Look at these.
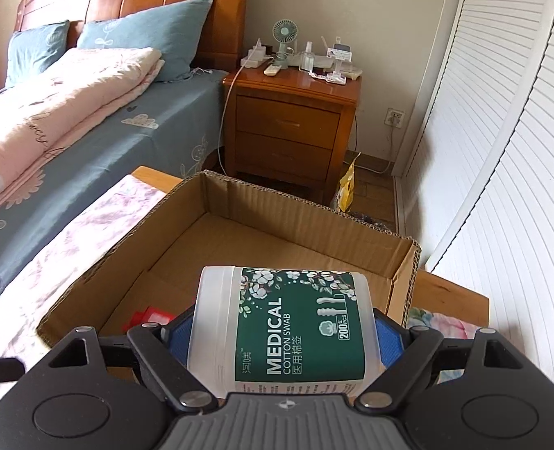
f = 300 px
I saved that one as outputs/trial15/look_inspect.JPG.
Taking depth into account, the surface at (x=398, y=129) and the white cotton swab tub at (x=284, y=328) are 1.450 m apart.
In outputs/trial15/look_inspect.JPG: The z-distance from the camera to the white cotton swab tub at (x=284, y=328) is 0.105 m.
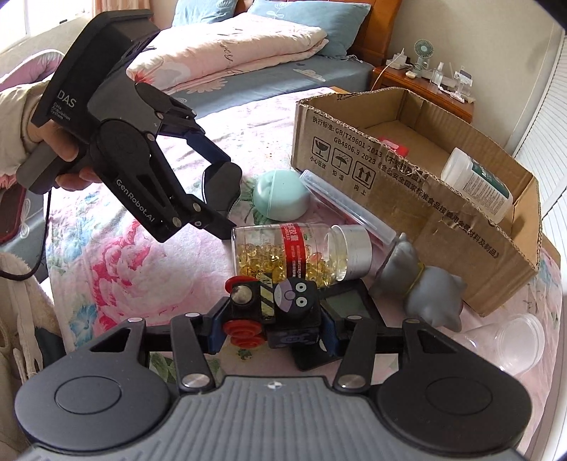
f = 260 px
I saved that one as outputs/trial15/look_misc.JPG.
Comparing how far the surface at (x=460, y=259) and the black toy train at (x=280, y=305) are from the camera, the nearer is the black toy train at (x=280, y=305).
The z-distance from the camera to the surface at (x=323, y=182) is 0.198 m.
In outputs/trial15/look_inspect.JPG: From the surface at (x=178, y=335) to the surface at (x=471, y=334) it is 0.325 m.
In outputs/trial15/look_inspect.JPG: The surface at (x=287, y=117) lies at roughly 1.037 m from the camera.
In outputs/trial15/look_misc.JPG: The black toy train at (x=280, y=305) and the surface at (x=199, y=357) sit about 0.054 m from each other.
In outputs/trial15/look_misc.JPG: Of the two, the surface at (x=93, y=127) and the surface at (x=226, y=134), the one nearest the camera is the surface at (x=93, y=127).
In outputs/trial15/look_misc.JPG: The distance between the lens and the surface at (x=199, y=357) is 0.067 m.
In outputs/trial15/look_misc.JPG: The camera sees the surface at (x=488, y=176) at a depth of 0.205 m.
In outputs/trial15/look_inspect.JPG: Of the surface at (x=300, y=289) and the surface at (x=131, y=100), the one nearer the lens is the surface at (x=300, y=289).
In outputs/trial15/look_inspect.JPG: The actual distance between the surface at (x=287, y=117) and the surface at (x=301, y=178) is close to 0.272 m.
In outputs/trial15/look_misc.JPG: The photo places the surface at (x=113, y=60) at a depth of 0.097 m.
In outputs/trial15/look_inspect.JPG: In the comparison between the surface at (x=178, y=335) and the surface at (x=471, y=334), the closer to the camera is the surface at (x=178, y=335).
